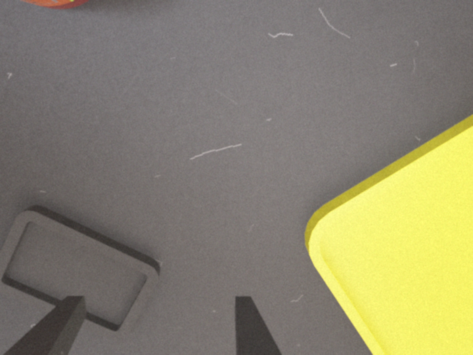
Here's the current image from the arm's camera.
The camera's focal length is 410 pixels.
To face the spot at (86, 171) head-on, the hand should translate 6.2 centimeters to the left and 2.3 centimeters up.
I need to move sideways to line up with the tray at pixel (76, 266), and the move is 7.4 centimeters to the left.
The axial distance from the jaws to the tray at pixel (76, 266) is 10.4 centimeters.
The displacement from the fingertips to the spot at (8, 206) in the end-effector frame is 11.4 centimeters to the left, 0.1 centimeters up and 10.8 centimeters forward.
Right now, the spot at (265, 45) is 15.9 centimeters from the gripper tips.
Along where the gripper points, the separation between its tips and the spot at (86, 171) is 10.9 centimeters.
